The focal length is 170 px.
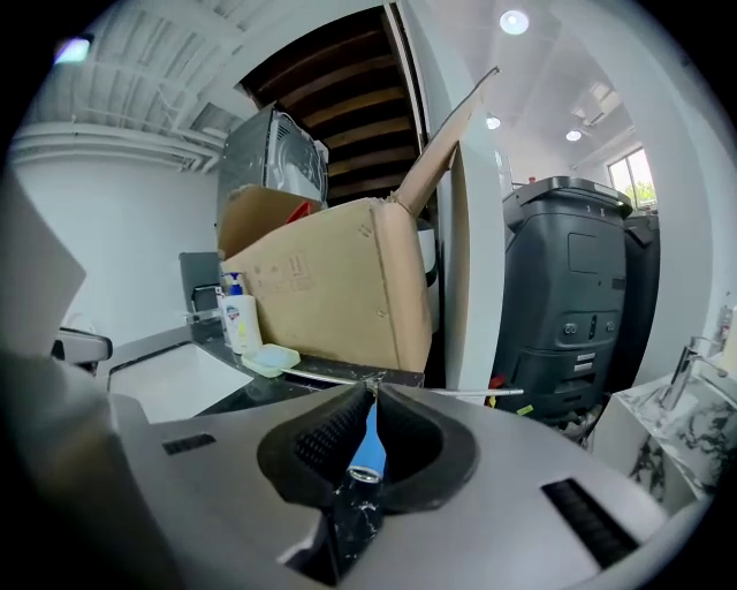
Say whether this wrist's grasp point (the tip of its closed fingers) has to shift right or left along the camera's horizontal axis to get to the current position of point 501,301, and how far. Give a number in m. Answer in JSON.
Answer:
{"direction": "right", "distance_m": 0.368}

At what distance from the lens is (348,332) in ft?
1.05

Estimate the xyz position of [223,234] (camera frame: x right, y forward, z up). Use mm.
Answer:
(-432, 410, 181)

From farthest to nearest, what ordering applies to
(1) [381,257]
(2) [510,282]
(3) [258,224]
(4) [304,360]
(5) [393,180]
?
(5) [393,180] > (2) [510,282] > (3) [258,224] > (4) [304,360] > (1) [381,257]

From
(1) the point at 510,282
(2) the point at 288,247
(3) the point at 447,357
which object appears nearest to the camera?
(2) the point at 288,247

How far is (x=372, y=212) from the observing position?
0.752 feet

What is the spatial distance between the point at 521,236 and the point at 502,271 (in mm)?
282

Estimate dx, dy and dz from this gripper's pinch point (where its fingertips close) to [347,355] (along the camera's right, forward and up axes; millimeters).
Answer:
(-41, 238, -69)

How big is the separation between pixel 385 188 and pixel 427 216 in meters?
0.72

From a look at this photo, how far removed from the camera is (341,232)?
0.25 metres

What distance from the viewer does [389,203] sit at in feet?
0.81

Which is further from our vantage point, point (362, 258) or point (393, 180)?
point (393, 180)

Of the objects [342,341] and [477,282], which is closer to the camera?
[342,341]

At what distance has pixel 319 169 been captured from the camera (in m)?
1.04

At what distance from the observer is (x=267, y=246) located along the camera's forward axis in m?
0.31

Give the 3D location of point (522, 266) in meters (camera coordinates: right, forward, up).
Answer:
(0.568, 0.529, 0.110)

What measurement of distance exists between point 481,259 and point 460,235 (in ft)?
0.62

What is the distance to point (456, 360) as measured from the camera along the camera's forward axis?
23.18 inches

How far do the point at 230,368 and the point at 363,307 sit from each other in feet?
1.14

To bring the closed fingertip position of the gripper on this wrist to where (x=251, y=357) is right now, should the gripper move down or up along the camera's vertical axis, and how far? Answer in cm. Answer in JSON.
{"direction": "down", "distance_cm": 8.4}

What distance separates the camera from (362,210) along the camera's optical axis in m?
0.23

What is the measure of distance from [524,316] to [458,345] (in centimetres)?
28.1

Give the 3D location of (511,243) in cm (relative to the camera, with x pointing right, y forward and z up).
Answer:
(55.7, 56.3, 20.6)

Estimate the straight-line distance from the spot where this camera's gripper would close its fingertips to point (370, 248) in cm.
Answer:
18.8

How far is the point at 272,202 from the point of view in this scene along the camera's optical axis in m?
0.51

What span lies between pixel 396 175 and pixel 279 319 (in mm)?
1965

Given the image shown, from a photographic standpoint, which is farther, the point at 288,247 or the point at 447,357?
the point at 447,357
